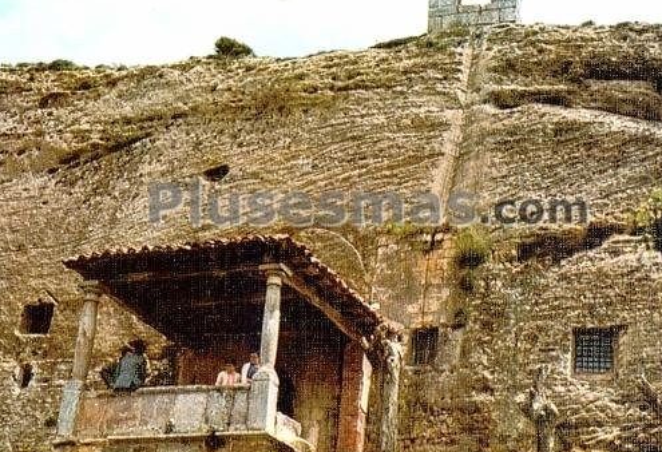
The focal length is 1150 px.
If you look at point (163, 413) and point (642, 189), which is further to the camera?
point (642, 189)

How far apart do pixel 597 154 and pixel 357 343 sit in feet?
20.5

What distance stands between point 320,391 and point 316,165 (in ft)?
20.1

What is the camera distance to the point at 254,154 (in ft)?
79.4

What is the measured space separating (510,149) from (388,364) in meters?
5.83

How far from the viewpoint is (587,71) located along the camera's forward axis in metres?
23.6

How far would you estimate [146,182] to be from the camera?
24944 mm

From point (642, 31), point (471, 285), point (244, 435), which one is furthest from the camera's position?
point (642, 31)

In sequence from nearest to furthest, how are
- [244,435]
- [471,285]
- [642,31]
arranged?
[244,435]
[471,285]
[642,31]

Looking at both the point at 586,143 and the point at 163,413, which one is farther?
the point at 586,143

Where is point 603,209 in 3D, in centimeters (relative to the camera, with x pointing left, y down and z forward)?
(-484, -30, 2027)

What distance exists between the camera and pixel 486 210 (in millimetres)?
21041

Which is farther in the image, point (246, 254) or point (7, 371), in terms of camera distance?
point (7, 371)

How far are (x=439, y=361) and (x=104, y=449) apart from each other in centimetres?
616

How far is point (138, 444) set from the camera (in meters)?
15.5

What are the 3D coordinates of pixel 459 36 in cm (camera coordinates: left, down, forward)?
(-293, -432, 2610)

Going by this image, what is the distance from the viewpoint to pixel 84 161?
86.1 ft

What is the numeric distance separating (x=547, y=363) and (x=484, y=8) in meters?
11.3

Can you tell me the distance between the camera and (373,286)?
20.7 m

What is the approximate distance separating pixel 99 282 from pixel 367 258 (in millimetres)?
5755

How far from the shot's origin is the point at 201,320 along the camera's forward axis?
1883 cm

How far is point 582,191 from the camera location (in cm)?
2071

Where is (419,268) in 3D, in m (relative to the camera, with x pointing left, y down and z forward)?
(-1.58, 0.76, 20.62)
